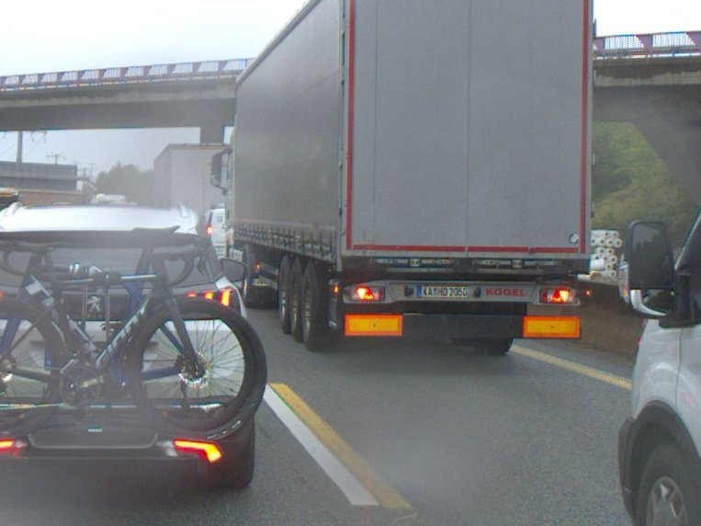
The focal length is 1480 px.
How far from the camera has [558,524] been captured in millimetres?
7891

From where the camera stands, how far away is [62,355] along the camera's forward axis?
7.38m

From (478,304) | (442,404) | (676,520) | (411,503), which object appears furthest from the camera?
(478,304)

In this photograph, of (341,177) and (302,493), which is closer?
(302,493)

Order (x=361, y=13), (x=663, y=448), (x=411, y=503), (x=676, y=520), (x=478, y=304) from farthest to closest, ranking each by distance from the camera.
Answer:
(x=478, y=304), (x=361, y=13), (x=411, y=503), (x=663, y=448), (x=676, y=520)

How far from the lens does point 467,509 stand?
8166 mm

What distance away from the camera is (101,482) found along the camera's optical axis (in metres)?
7.02

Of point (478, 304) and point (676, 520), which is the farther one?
point (478, 304)

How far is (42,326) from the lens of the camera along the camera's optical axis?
23.0ft

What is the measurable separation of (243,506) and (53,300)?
133 centimetres

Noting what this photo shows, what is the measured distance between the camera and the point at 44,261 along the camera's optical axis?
7.24 metres

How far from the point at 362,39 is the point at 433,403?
382 cm

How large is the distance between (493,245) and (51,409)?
8.53 m

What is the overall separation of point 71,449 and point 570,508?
284cm

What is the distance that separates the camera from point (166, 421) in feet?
23.3

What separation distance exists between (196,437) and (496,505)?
1.90m

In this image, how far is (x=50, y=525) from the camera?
6915 mm

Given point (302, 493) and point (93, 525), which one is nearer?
point (93, 525)

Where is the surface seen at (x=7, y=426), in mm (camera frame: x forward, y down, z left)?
(6977, 745, 1631)

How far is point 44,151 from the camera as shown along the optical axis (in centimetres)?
717

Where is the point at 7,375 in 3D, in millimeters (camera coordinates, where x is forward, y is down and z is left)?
(6968, 517, 1631)

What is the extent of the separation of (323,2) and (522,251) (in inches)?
146

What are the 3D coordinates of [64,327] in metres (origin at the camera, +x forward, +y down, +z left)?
(7.21, 0.31, 1.40)
